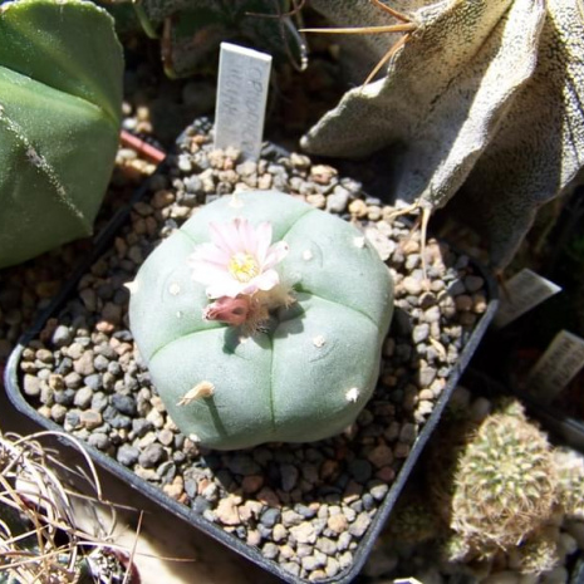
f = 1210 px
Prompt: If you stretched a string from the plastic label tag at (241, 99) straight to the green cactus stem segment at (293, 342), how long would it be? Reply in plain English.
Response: Straight line: 7.1 cm.

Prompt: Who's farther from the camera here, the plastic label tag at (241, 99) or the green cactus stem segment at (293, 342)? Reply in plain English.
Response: The plastic label tag is deeper.

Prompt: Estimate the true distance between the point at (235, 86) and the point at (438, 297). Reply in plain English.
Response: ~6.7 cm

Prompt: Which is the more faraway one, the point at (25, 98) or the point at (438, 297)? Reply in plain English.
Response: It's the point at (438, 297).

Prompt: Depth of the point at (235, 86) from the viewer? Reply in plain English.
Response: About 27.4 cm from the camera.

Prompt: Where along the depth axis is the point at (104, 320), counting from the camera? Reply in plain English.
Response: Around 27.6 cm.

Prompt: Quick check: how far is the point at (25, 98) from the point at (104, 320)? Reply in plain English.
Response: My estimate is 5.9 cm.

